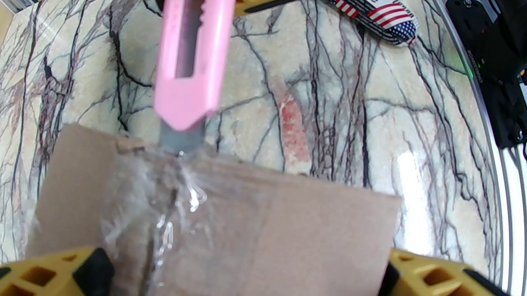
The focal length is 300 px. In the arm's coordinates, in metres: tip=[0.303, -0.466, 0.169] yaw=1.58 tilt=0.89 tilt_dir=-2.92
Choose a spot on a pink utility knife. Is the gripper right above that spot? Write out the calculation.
Pink utility knife: pixel (195, 57)
Where the gripper would land: (221, 259)
Offset right in the image ≈ -0.003 m
Offset up in the image ≈ 0.064 m
Image right, in the arm's axes = (cos(yaw), sin(yaw)) = (cos(1.58), sin(1.58)) = (-0.009, 1.000)
Image up, in the arm's axes = (-sin(yaw), cos(yaw)) = (-1.000, -0.009)
Move = offset right × image right + offset up × image up = -0.003 × (-0.009, 1.000) + 0.064 × (-1.000, -0.009) = (-0.064, -0.004) m
Goal = tip + move = (0.303, -0.466) + (-0.064, -0.004) = (0.239, -0.470) m
Length of the move = √((-0.064)² + (-0.004)²) = 0.064 m
Lined up (within 0.02 m)? 0.064 ≥ 0.02, so no
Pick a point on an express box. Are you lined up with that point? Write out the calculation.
Express box: pixel (281, 260)
Where the gripper would land: (221, 259)
Offset right in the image ≈ 0.020 m
Offset up in the image ≈ 0.001 m
Image right, in the arm's axes = (cos(yaw), sin(yaw)) = (cos(1.58), sin(1.58)) = (-0.009, 1.000)
Image up, in the arm's axes = (-sin(yaw), cos(yaw)) = (-1.000, -0.009)
Move = offset right × image right + offset up × image up = 0.020 × (-0.009, 1.000) + 0.001 × (-1.000, -0.009) = (-0.001, 0.020) m
Goal = tip + move = (0.303, -0.466) + (-0.001, 0.020) = (0.302, -0.446) m
Length of the move = √((-0.001)² + 0.020²) = 0.02002 m
Lined up (within 0.02 m)? 0.02002 ≥ 0.02, so no
